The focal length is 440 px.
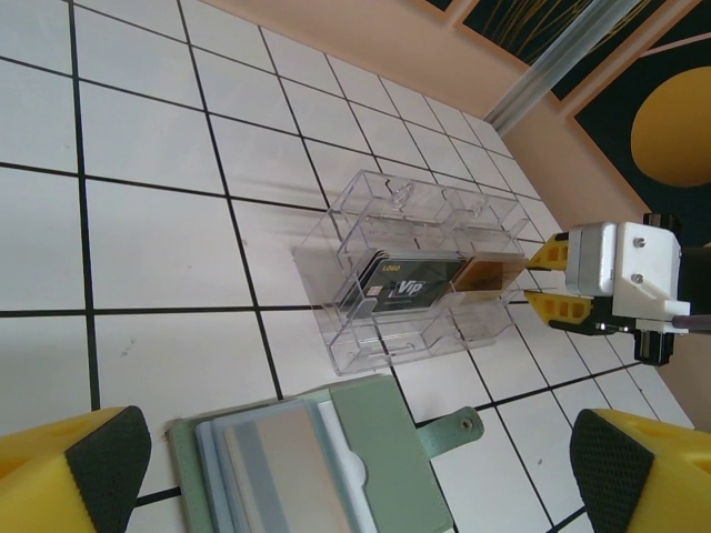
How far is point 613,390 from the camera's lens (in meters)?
0.515

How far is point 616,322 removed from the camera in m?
0.288

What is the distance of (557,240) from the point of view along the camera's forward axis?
0.330 metres

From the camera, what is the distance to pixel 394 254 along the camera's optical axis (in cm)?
28.5

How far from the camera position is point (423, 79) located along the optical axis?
730 mm

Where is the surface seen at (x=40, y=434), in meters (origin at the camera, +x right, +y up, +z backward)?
(-0.056, -0.030, -0.077)

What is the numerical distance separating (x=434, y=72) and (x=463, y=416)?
2.025 feet

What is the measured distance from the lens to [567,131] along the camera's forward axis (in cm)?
79.1

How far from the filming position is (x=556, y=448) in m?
0.390

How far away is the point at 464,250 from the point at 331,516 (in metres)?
0.227

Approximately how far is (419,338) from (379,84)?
42.8cm

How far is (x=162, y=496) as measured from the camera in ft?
0.674

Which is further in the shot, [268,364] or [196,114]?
[196,114]

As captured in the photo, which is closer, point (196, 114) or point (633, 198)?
point (196, 114)

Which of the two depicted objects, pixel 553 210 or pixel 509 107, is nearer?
pixel 553 210

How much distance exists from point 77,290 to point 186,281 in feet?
0.199

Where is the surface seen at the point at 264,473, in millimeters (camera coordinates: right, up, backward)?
(-46, -106, -227)
